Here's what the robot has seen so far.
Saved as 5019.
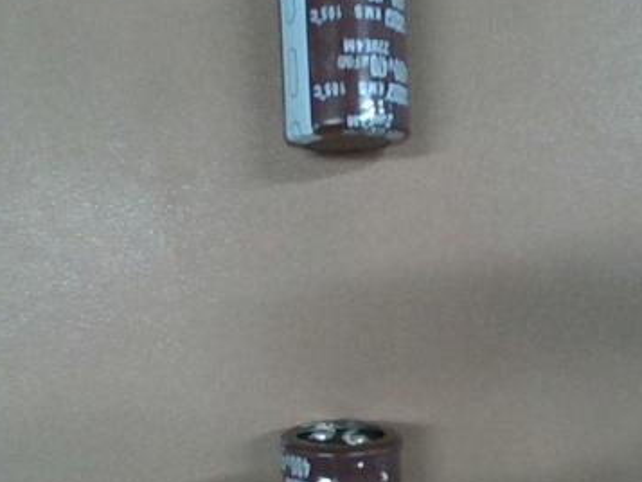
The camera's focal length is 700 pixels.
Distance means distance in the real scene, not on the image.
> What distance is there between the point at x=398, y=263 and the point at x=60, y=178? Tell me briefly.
~90 millimeters
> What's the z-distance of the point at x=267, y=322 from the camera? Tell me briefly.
182 millimeters from the camera.
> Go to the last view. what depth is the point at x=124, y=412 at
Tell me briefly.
Around 182 millimeters.
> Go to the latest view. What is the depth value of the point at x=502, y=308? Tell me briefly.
Around 179 millimeters.
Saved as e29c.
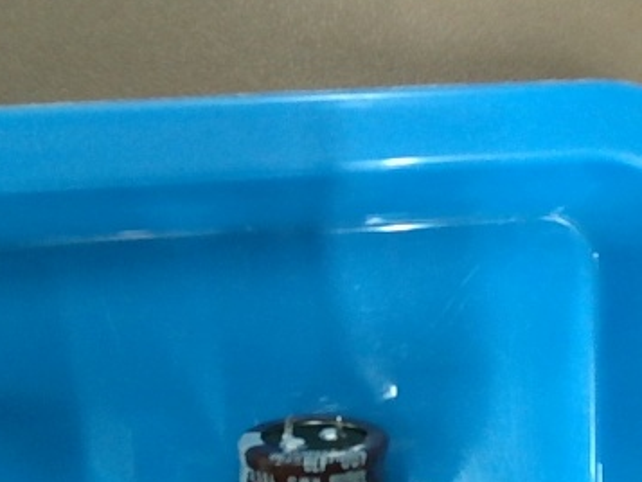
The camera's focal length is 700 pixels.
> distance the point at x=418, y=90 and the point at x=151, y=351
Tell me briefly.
It's about 79 millimeters.
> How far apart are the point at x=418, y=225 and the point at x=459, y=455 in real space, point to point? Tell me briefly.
approx 54 millimeters
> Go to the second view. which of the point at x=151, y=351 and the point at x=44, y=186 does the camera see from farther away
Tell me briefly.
The point at x=151, y=351, by depth.
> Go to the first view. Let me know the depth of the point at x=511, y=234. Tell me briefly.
About 179 millimeters from the camera.
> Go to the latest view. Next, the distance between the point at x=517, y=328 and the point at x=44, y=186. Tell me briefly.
101 millimeters or so.
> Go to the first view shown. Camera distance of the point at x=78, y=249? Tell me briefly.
About 185 millimeters from the camera.
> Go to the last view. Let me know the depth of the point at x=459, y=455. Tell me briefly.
Its depth is about 156 millimeters.
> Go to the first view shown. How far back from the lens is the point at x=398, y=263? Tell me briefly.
Close to 181 millimeters.
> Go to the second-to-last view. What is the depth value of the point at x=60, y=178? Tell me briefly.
Estimated at 186 millimeters.
